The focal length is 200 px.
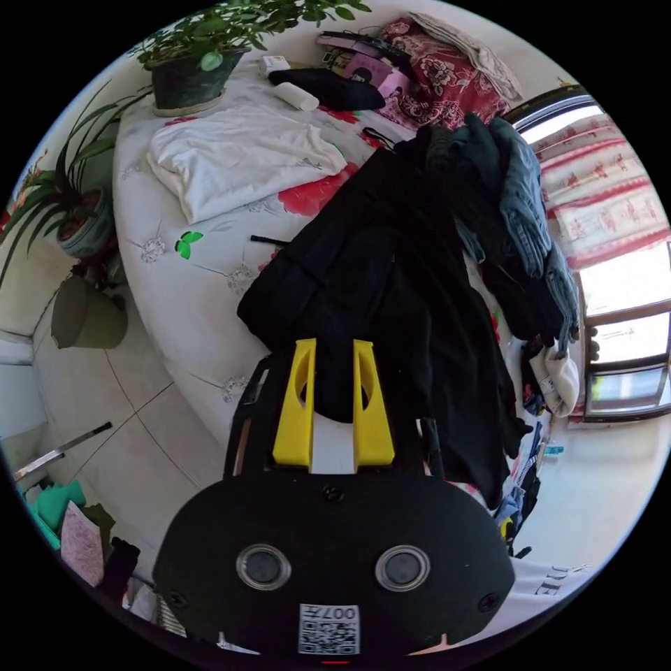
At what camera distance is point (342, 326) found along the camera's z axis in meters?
0.22

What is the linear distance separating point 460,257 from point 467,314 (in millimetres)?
108

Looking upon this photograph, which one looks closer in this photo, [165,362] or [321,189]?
[165,362]

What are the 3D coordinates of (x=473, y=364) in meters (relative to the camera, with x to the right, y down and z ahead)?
(0.239, 0.043, 0.301)

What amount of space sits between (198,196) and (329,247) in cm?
17.3

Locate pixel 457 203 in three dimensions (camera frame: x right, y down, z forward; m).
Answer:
(0.277, -0.320, 0.344)

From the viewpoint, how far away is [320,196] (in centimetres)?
25.4

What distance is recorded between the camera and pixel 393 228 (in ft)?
0.90

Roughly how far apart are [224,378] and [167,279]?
127mm

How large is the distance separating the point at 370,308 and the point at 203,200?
243 mm

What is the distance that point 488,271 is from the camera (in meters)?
0.47

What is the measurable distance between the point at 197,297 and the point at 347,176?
31.8cm

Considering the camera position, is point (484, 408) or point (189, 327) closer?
point (189, 327)

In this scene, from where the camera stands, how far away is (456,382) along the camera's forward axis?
302 millimetres

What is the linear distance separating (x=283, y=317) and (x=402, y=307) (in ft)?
0.55

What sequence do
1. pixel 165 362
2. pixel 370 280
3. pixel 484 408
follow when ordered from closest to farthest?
1. pixel 165 362
2. pixel 370 280
3. pixel 484 408

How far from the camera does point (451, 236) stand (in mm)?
300

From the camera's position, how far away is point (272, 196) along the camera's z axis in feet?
0.73

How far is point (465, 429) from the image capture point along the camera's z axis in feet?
1.06

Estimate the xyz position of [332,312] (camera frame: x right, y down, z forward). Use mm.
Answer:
(-8, -31, 211)

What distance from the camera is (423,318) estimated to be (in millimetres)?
252

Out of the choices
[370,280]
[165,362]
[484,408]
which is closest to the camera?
[165,362]
